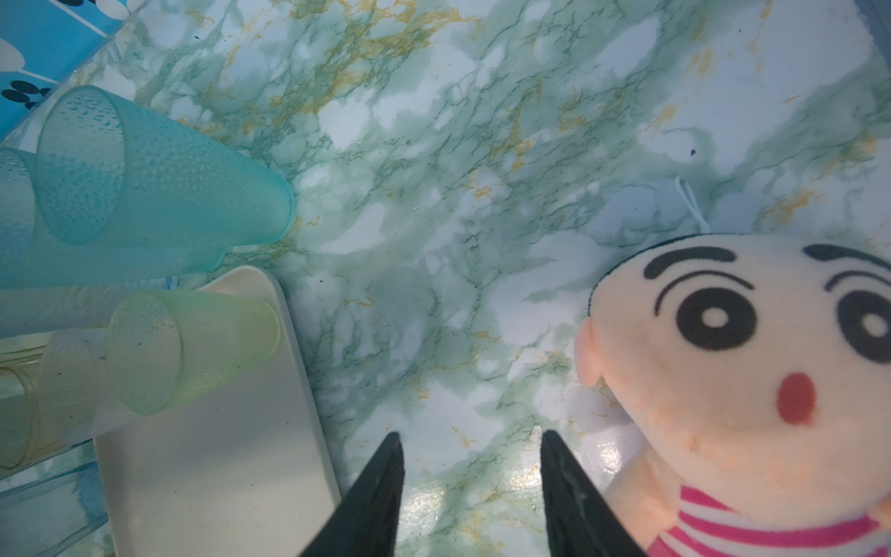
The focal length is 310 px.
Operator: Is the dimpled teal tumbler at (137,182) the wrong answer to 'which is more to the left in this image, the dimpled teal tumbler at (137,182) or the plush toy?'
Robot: No
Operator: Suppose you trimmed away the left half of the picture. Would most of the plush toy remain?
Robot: Yes
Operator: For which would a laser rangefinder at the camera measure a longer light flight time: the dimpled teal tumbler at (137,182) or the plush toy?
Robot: The dimpled teal tumbler
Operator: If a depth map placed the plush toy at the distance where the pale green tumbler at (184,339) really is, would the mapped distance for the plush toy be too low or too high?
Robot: Too high
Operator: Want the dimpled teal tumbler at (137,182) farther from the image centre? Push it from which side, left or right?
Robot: Right
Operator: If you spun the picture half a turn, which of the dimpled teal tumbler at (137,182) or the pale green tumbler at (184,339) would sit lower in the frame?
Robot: The dimpled teal tumbler
